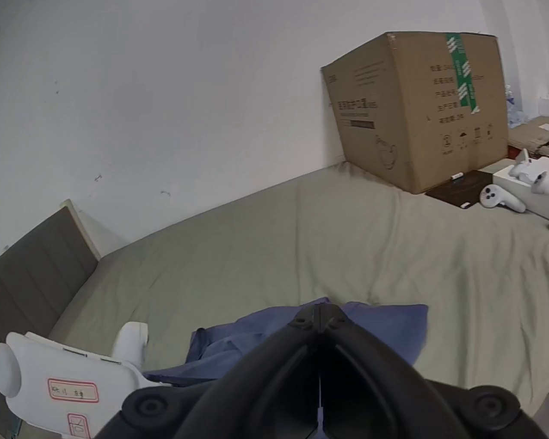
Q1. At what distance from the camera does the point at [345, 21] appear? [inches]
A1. 36.0

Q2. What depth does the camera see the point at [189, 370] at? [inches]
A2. 12.7

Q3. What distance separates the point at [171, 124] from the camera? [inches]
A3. 40.9

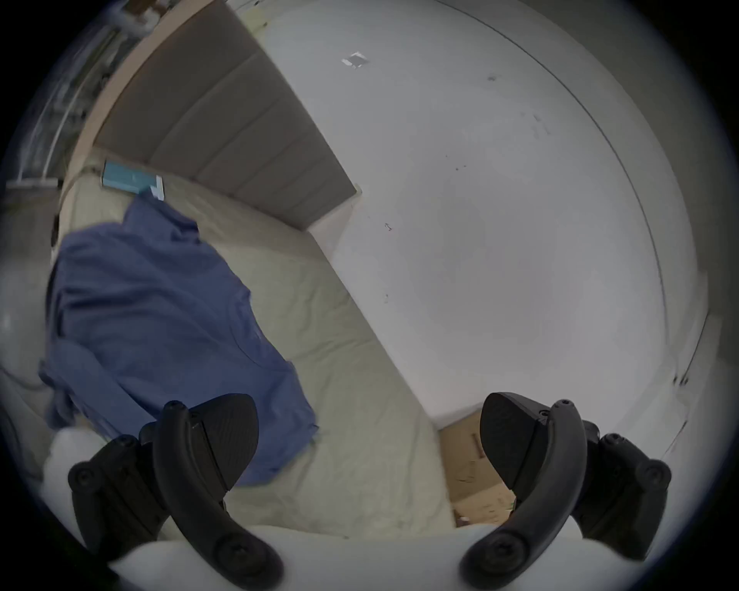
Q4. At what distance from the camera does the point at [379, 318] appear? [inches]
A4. 48.2

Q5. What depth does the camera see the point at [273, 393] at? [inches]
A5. 13.2

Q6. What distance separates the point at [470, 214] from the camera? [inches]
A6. 42.6

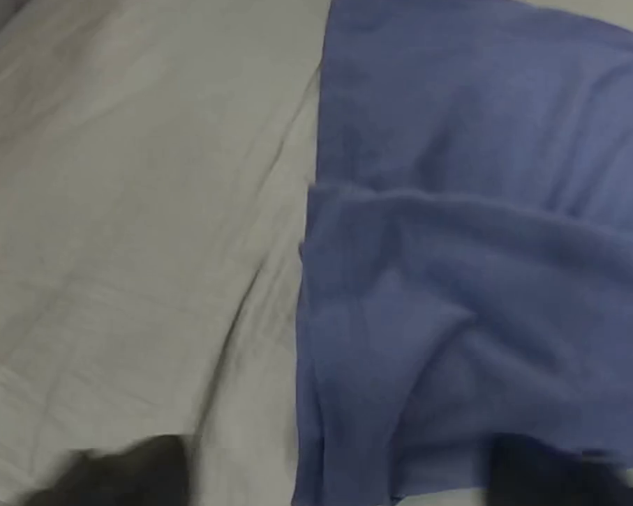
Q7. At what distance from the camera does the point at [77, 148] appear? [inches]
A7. 8.5

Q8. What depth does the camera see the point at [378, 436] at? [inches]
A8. 5.5

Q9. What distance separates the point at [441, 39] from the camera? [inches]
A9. 9.9

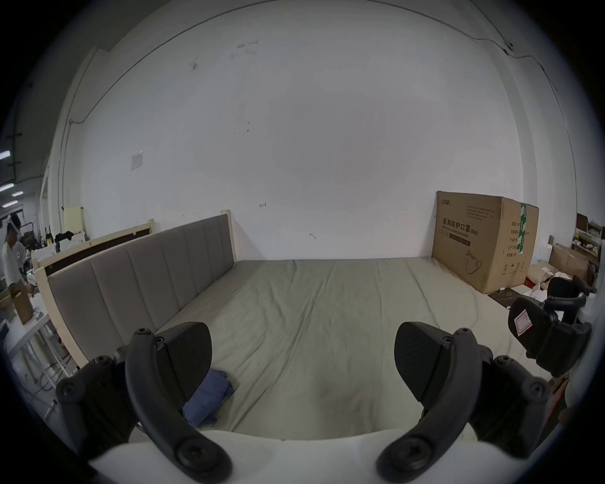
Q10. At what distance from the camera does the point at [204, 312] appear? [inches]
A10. 25.5

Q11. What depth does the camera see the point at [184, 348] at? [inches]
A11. 2.4

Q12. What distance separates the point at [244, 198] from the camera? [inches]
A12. 46.4

